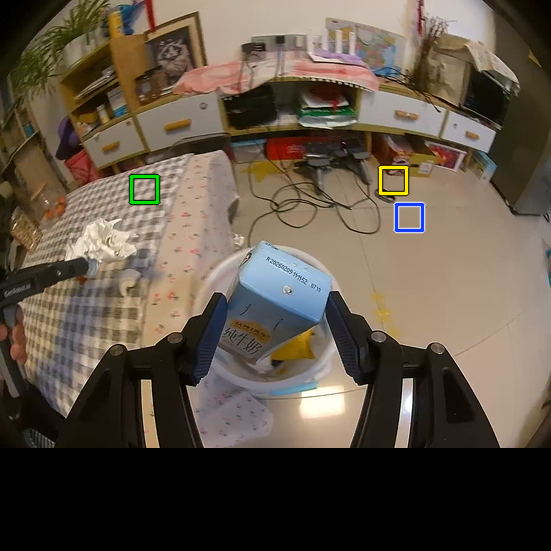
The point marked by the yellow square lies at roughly thirty-three inches from the camera.
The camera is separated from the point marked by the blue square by twenty-eight inches.
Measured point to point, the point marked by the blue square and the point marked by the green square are thirty-four inches apart.
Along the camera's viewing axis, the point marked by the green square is sixteen inches out.
